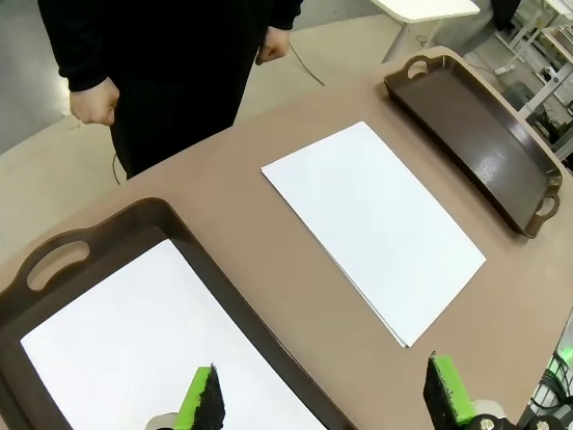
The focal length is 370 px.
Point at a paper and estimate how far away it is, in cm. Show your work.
Pixel: (385, 231)
Edge pixels: (315, 142), (446, 306)
Apparent size = √((446 - 315)² + (306 - 142)²) = 210 px
Real size ≈ 29.9 cm
Distance from the camera = focal length × real size / apparent size = 370 × 29.9 / 210 = 52.7 cm
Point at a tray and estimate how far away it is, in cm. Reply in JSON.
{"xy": [471, 125], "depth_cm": 66.9}
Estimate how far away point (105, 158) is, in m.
1.414
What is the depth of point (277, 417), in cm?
36.4
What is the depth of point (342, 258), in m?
0.467
